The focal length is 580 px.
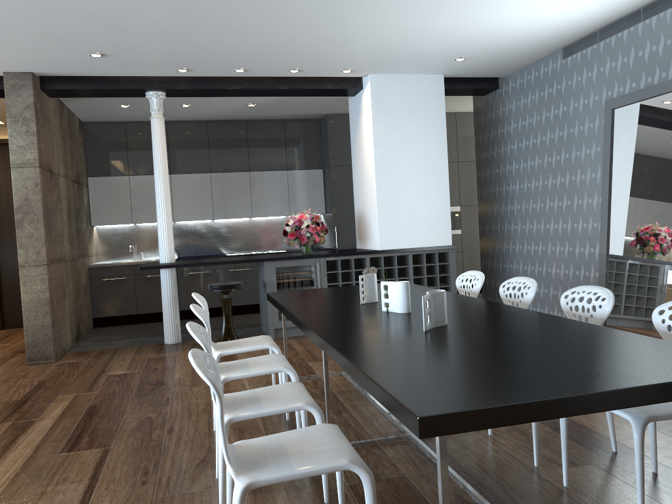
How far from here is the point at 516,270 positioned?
7.37 m

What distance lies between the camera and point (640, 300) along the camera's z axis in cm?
507

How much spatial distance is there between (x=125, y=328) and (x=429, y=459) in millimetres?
6124

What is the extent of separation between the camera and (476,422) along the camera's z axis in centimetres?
156

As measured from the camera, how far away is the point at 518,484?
2.70 m

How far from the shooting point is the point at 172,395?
4.55m

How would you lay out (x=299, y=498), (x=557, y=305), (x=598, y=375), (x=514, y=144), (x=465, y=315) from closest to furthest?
(x=598, y=375) → (x=299, y=498) → (x=465, y=315) → (x=557, y=305) → (x=514, y=144)

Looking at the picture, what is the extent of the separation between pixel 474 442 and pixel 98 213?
23.3ft

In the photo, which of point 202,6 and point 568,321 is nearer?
point 568,321

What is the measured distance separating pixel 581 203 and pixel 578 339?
162 inches

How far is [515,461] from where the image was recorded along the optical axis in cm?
295

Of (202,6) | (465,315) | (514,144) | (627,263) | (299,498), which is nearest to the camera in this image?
(299,498)

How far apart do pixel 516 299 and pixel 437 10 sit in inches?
102

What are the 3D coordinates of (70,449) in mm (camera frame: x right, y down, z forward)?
(-1589, 1184, 3484)

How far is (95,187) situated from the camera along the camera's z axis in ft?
28.3

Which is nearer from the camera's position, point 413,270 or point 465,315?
point 465,315

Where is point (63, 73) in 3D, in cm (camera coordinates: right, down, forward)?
(-284, -186, 607)

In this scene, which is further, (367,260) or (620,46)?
(367,260)

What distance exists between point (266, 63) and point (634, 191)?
12.5 ft

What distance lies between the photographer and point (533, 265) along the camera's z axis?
6987 millimetres

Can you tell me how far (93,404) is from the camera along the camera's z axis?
4.42 m

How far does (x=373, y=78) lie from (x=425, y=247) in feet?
6.85

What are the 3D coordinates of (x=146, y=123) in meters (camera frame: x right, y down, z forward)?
(-2.85, -1.93, 8.76)
